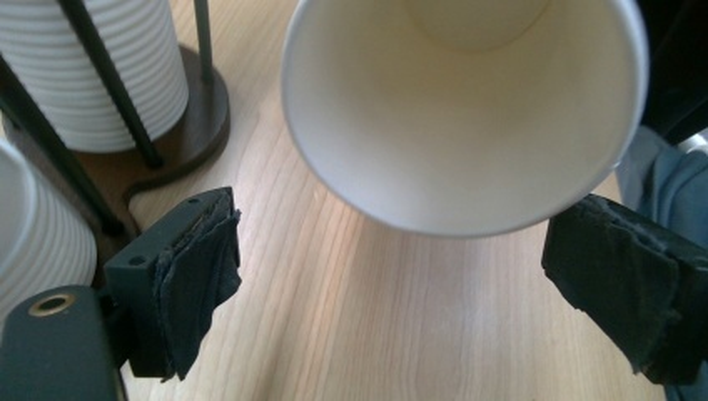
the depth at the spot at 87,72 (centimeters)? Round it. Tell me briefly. In camera coordinates, the spot at 87,72 has a depth of 14 cm.
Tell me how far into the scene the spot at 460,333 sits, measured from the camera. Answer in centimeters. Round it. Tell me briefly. Looking through the camera, the spot at 460,333 is about 18 cm away.
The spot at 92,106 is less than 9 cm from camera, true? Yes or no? No.
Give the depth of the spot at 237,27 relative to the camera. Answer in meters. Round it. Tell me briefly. Looking through the camera, the spot at 237,27 is about 0.26 m away.
